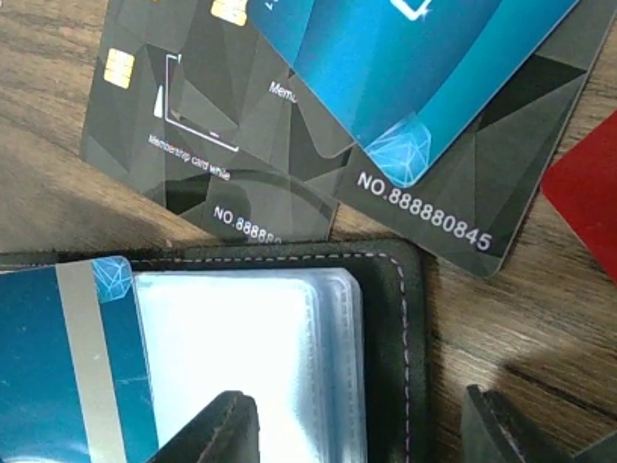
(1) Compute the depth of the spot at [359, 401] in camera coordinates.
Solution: 10.1 centimetres
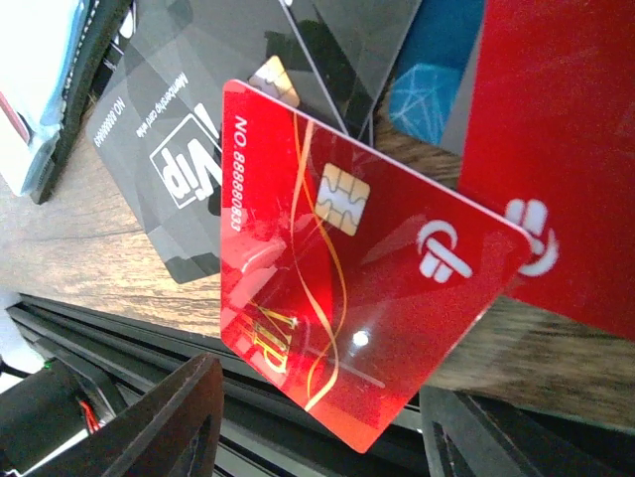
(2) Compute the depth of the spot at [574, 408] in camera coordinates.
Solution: 5.7 centimetres
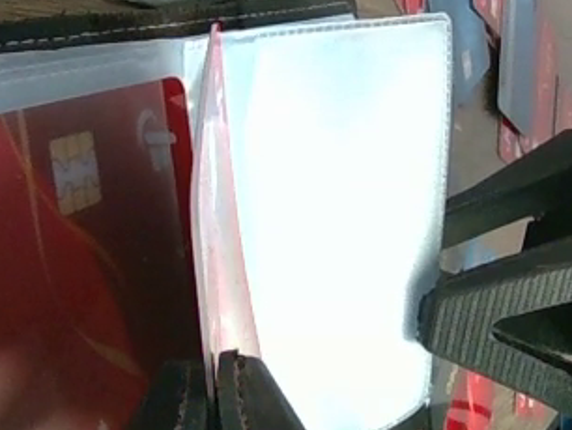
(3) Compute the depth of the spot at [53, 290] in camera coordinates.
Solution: 9.6 centimetres
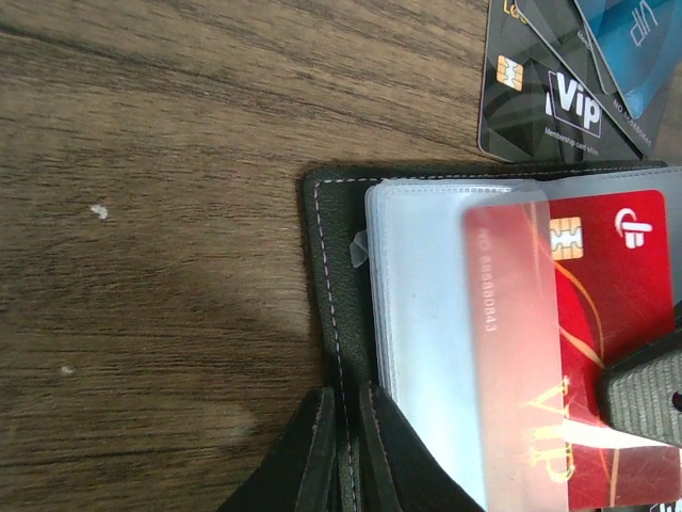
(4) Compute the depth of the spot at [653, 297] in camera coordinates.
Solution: 10.9 centimetres
